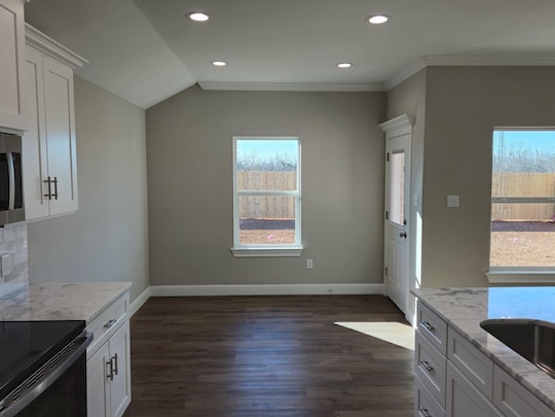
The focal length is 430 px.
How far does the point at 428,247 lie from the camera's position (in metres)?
4.08

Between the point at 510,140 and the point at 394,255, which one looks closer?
the point at 510,140

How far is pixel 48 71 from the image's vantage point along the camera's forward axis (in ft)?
7.40

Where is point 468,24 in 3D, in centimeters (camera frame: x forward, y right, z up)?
(307, 138, 133)

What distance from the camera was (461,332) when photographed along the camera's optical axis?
1814 mm

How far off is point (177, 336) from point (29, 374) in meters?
2.69

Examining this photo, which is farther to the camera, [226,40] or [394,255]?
[394,255]

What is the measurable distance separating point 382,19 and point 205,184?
10.2 ft

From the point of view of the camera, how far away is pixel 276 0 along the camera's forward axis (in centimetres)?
268

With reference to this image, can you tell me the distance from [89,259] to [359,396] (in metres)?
2.43

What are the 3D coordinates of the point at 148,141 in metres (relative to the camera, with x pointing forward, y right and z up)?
(5.35, -1.61, 0.83)

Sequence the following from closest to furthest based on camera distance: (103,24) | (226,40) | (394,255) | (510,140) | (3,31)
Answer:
(3,31)
(103,24)
(226,40)
(510,140)
(394,255)

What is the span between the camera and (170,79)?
457cm

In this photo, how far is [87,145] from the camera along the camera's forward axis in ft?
11.8

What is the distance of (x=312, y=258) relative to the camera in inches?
216

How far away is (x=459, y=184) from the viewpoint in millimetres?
4047

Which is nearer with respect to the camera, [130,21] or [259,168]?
[130,21]

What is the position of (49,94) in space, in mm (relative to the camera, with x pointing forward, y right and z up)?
(2275, -1202, 602)

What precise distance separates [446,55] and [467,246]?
70.8 inches

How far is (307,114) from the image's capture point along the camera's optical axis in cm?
534

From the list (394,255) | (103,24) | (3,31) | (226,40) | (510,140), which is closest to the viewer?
(3,31)

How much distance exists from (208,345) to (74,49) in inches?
103

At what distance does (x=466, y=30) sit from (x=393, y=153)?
202 cm
